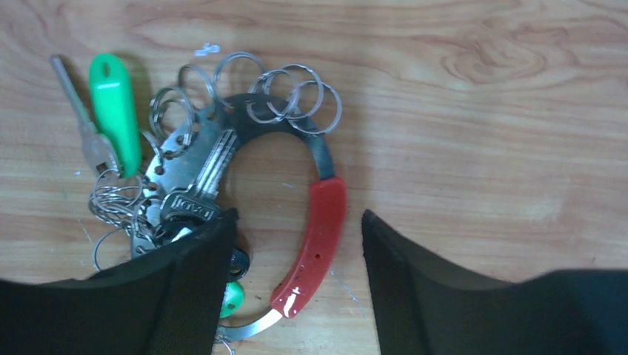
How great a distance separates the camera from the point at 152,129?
13.4cm

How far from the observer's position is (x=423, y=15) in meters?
0.127

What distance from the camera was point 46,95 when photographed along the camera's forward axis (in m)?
0.129

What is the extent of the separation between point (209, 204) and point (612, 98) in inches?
7.36

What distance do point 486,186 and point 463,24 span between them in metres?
0.076

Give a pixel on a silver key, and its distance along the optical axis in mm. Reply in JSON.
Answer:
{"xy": [204, 177], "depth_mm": 134}

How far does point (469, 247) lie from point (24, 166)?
0.215 m

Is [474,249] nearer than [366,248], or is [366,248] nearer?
[366,248]

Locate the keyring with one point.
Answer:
(296, 137)

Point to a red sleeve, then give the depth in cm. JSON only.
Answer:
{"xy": [320, 222], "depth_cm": 15.2}

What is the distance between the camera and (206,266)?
10.8 centimetres

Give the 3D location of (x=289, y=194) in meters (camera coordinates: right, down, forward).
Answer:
(-0.010, 0.009, 0.150)

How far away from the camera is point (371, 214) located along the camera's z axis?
13.7cm

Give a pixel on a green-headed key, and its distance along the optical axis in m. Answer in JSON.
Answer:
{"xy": [115, 111], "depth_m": 0.123}

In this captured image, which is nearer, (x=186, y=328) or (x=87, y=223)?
(x=186, y=328)

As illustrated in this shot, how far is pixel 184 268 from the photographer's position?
0.089m

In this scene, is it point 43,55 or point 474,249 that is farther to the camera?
point 474,249

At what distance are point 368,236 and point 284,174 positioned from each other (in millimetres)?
47

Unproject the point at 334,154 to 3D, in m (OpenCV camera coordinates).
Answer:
(0.011, -0.009, 0.145)

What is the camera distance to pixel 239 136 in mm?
133

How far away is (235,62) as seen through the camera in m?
0.129
